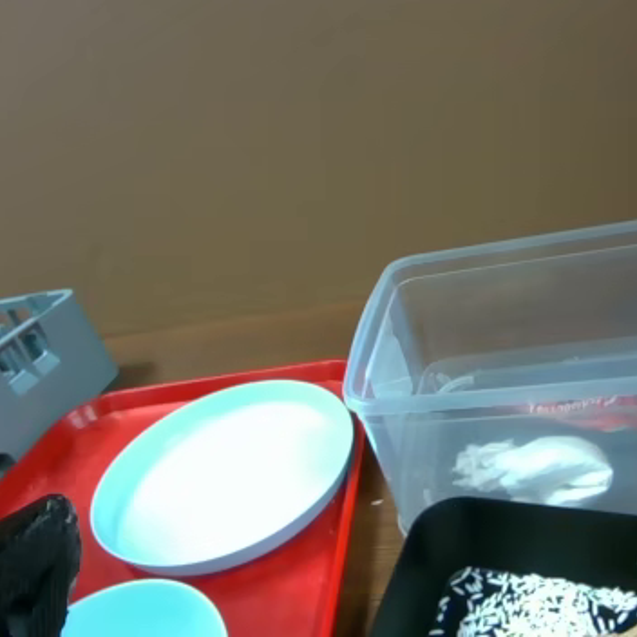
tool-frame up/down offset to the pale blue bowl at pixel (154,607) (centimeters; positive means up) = -17
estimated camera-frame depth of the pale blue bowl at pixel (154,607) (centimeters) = 28
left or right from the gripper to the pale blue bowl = left
